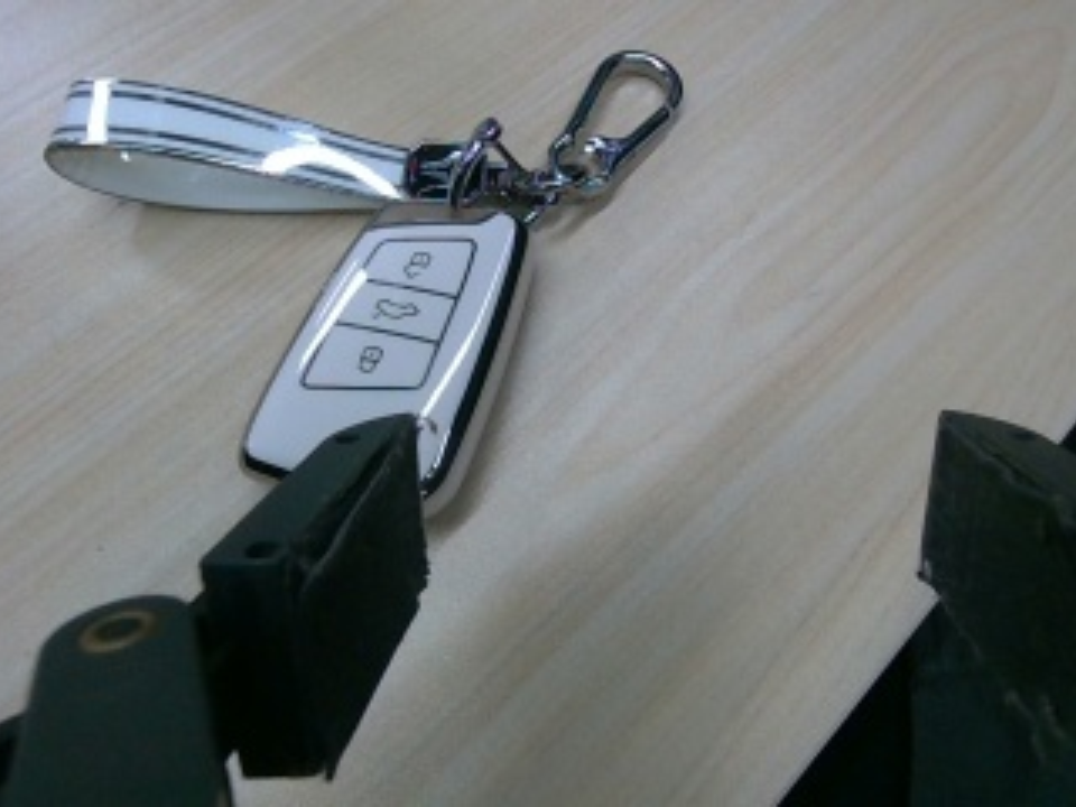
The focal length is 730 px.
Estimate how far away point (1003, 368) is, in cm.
15.3
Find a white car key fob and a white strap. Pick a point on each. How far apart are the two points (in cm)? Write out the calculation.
White car key fob: pixel (398, 351), depth ≈ 13.2 cm
White strap: pixel (156, 142), depth ≈ 14.4 cm
Gap in the image plane ≈ 6.7 cm
Depth gap = 14.4 - 13.2 = 1.2 cm
Distance = √(gap in the image plane² + depth gap²) = √(6.7² + 1.2²) = 6.8 cm
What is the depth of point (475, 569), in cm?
13.4
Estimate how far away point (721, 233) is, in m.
0.16
